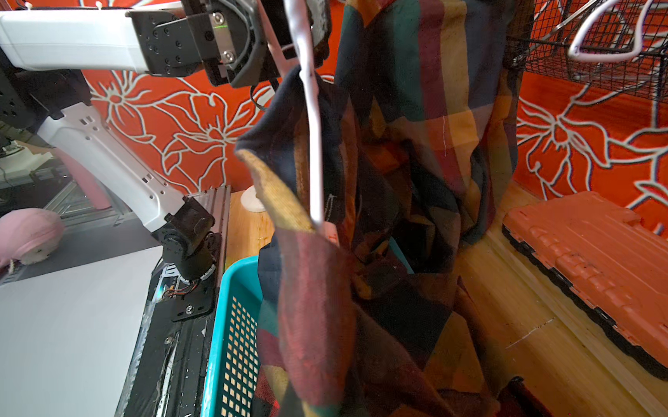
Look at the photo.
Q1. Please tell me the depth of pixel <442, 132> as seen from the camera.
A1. About 41.0cm.

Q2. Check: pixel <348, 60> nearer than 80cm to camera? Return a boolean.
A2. True

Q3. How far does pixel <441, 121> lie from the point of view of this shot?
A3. Roughly 40.8cm from the viewpoint.

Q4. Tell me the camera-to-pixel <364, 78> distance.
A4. The camera is 35.6cm from pixel <364, 78>.

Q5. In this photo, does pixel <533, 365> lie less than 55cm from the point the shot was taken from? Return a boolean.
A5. True

